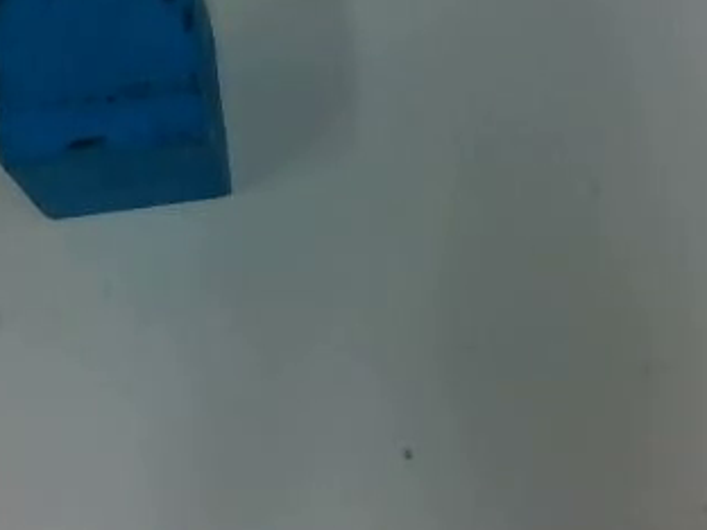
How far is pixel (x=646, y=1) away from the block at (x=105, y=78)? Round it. Just about 6 in.
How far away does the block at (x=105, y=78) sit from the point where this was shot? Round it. 12 in from the camera.
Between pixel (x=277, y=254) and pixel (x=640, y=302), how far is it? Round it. Close to 4 in.
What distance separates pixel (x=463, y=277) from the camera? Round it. Somewhere near 14 in.
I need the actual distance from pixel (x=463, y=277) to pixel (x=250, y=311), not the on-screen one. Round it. Around 2 in.
